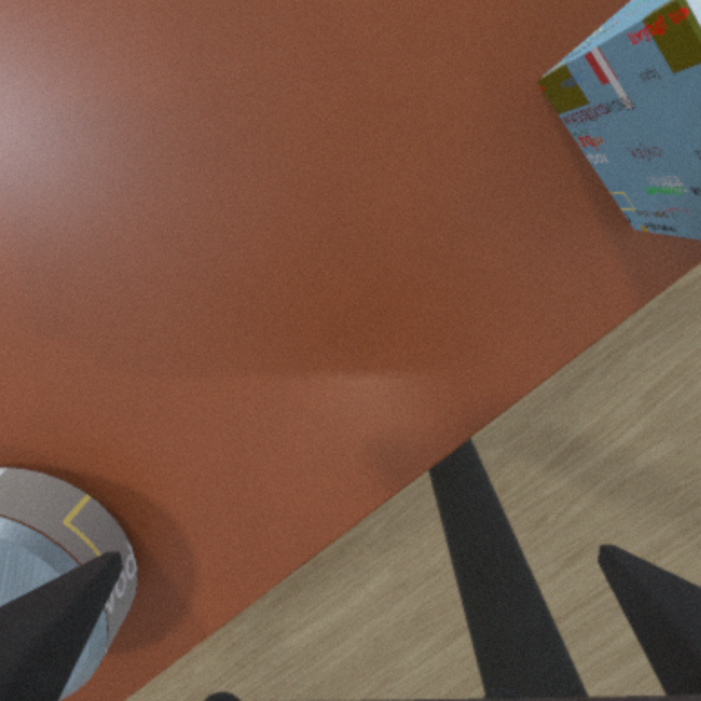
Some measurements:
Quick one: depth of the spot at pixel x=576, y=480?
124cm, roughly.

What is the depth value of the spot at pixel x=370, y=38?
Roughly 16cm.

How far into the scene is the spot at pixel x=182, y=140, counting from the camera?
Depth: 17cm.

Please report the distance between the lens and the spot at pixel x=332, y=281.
I'd estimate 18cm.

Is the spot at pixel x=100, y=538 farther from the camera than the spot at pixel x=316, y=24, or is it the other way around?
That would be the spot at pixel x=100, y=538.

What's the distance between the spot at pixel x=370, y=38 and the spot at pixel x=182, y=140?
My estimate is 6cm.

